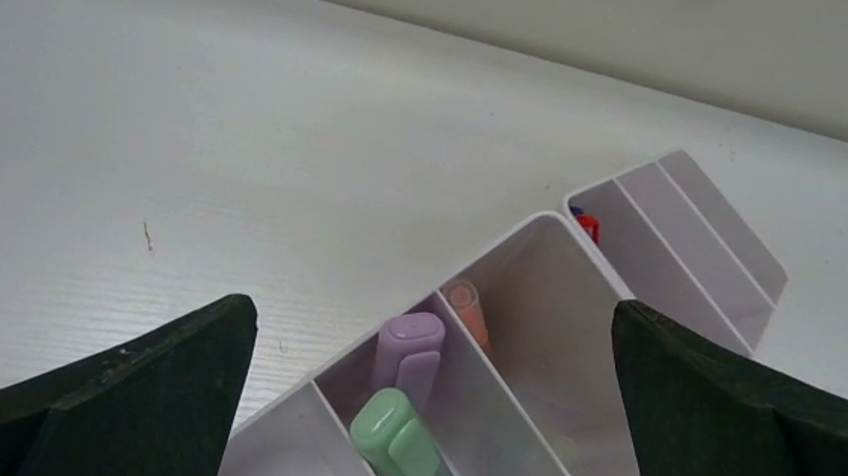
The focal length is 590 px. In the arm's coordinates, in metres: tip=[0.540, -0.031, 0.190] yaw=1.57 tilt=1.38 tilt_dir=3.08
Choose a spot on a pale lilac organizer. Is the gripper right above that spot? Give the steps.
Pale lilac organizer: pixel (529, 429)
Spot straight below the gripper: (383, 371)
Error right in the picture ~ 0.051 m
Error up in the picture ~ -0.017 m
Picture right, in the arm's axes = (cos(yaw), sin(yaw)) = (cos(1.57), sin(1.57)) = (0.001, 1.000)
Picture up, in the arm's axes = (-sin(yaw), cos(yaw)) = (-1.000, 0.001)
Move = error right * picture right + error up * picture up = 0.051 * (0.001, 1.000) + (-0.017) * (-1.000, 0.001) = (0.017, 0.051) m
New position = tip + move = (0.540, -0.031) + (0.017, 0.051) = (0.557, 0.020) m
Length of the move = sqrt(0.017**2 + 0.051**2) = 0.054 m
Lined up (within 0.02 m)? 0.054 >= 0.02, so no
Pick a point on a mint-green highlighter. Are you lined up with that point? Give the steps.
Mint-green highlighter: pixel (392, 437)
Spot straight below the gripper: (383, 371)
Error right in the picture ~ 0.005 m
Error up in the picture ~ -0.020 m
Picture right, in the arm's axes = (cos(yaw), sin(yaw)) = (cos(1.57), sin(1.57)) = (0.001, 1.000)
Picture up, in the arm's axes = (-sin(yaw), cos(yaw)) = (-1.000, 0.001)
Move = error right * picture right + error up * picture up = 0.005 * (0.001, 1.000) + (-0.020) * (-1.000, 0.001) = (0.020, 0.005) m
New position = tip + move = (0.540, -0.031) + (0.020, 0.005) = (0.560, -0.026) m
Length of the move = sqrt(0.020**2 + 0.005**2) = 0.021 m
Lined up (within 0.02 m)? 0.021 >= 0.02, so no
